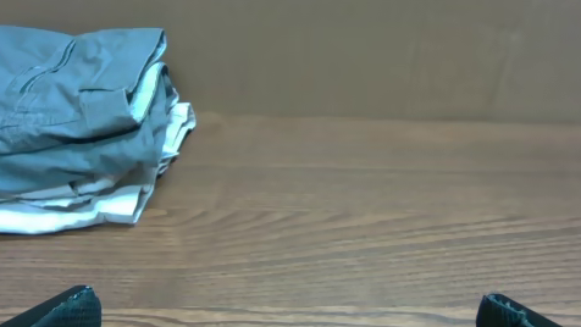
Input: What's the fingertip-to-target distance if the target is the grey garment @ (22, 125)?
Output: 34.2 centimeters.
